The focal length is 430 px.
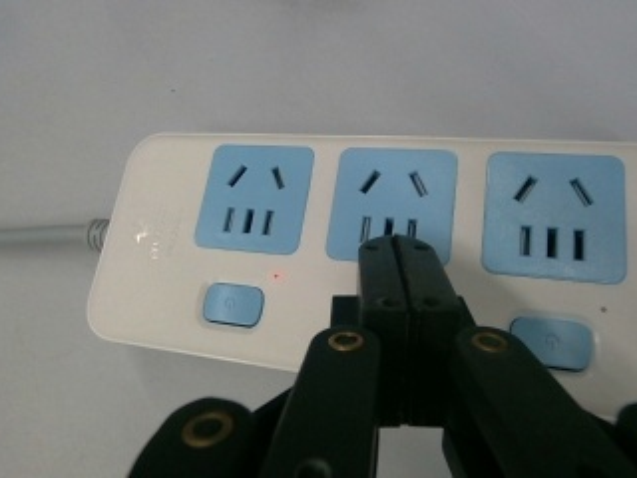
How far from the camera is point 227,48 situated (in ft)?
0.626

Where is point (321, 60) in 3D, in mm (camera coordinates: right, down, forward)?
(1, -72, 175)

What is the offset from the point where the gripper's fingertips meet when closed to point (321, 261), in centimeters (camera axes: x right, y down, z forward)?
(-1.5, -0.2, 0.9)

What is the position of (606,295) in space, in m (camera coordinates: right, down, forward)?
(0.070, 0.014, 0.100)

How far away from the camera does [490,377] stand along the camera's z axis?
0.200ft

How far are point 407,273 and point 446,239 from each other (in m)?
0.036

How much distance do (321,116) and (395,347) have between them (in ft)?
0.379

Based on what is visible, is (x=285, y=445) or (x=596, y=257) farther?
(x=596, y=257)

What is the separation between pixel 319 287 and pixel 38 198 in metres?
0.148

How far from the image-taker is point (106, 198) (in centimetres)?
18.5

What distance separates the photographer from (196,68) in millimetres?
192

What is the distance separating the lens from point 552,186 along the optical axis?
110 millimetres

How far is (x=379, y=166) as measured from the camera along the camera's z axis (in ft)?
0.406

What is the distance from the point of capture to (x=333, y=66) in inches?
6.81

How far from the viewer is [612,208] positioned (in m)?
0.104

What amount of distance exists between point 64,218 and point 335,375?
168 millimetres

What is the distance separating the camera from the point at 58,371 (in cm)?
16.8

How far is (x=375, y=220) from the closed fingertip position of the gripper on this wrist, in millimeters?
16

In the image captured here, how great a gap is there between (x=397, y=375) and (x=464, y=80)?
121 millimetres

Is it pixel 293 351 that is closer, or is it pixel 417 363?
pixel 417 363

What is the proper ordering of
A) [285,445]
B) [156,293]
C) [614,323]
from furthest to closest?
[156,293] > [614,323] > [285,445]

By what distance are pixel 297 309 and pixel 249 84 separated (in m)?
0.107

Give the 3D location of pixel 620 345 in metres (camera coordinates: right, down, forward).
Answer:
(0.071, 0.025, 0.096)

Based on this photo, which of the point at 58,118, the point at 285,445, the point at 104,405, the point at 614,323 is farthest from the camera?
the point at 58,118

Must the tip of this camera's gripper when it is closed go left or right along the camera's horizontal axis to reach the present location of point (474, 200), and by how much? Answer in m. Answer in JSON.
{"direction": "right", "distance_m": 0.026}

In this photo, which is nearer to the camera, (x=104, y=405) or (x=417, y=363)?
(x=417, y=363)

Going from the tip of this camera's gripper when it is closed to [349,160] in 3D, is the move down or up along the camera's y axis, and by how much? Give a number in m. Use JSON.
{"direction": "up", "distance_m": 0.032}
